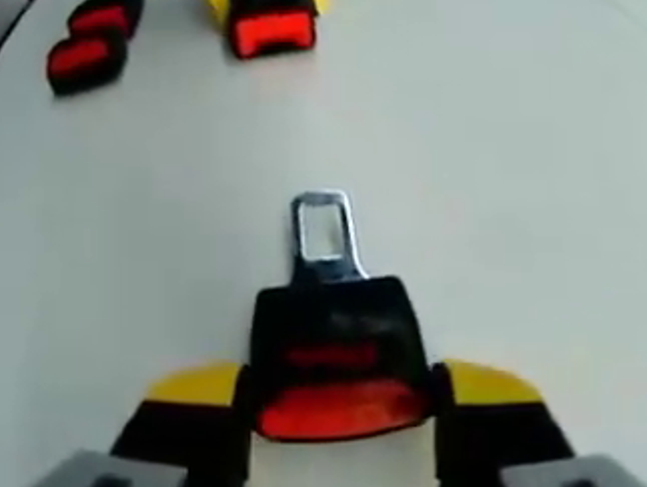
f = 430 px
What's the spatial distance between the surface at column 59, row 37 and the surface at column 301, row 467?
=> 36.4 centimetres
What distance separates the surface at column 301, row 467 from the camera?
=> 11.9 centimetres
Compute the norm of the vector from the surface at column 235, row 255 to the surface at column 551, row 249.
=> 12.7 centimetres
